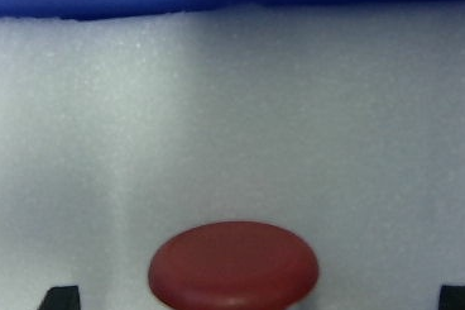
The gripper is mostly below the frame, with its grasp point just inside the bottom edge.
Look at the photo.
### Sideways adjustment for the red mushroom-capped push button at (x=223, y=273), in mm? Return JSON. Count right as positive.
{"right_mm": -11}

### Does the robot need to move its hand up or down, as its camera sees things, to point at the red mushroom-capped push button at (x=223, y=273)? Return JSON.
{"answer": "up"}

